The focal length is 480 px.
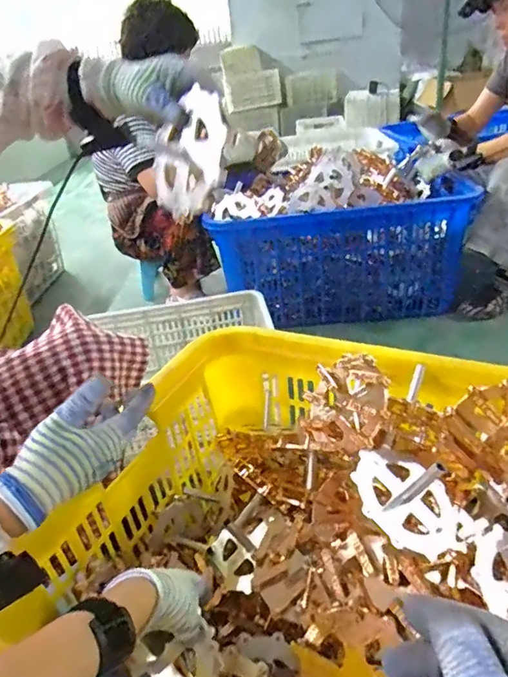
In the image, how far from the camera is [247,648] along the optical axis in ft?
1.909

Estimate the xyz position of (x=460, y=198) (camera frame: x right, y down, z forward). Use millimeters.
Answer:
(556, -376, 1300)

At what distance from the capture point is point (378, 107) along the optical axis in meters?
2.439

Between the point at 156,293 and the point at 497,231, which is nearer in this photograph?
the point at 497,231

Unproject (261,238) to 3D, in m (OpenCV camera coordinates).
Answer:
(0.022, -0.291, 1.403)

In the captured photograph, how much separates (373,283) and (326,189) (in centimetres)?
32.8

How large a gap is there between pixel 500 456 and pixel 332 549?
0.264m

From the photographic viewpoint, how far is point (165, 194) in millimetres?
575

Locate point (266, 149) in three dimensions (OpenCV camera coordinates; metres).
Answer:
(0.040, -0.606, 1.549)

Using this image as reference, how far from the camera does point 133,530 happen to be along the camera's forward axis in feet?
2.358

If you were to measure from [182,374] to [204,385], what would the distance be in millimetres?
68

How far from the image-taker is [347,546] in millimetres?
584

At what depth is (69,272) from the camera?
2.597m

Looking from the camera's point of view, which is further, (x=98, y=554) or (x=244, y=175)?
(x=244, y=175)

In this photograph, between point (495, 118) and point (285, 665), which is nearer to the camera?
point (285, 665)

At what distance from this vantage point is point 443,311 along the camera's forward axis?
4.897ft

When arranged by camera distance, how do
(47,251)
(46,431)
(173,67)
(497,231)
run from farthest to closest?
(47,251), (497,231), (173,67), (46,431)

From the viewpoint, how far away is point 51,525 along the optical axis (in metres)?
0.576

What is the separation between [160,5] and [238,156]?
462 mm

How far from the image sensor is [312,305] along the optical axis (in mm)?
1531

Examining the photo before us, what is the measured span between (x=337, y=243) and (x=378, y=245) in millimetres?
119

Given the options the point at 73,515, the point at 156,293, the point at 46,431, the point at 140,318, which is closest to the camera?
the point at 46,431

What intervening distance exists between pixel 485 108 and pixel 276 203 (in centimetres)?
76.6
